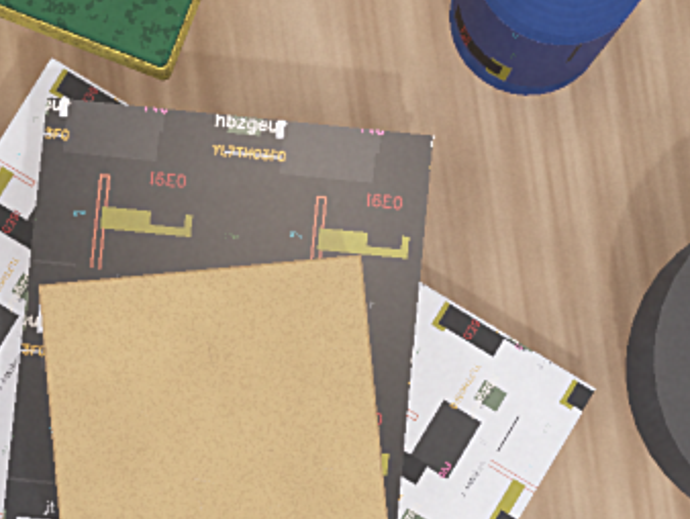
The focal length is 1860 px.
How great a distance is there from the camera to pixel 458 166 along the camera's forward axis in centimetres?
68.1

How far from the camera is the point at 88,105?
64.0 cm

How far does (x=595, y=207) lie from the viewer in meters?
0.68

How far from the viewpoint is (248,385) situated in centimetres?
58.9

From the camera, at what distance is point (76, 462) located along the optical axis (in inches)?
22.96

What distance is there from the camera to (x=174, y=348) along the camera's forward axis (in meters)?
0.59

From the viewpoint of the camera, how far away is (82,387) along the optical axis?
58.6 cm

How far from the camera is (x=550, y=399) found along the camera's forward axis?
65.3 cm
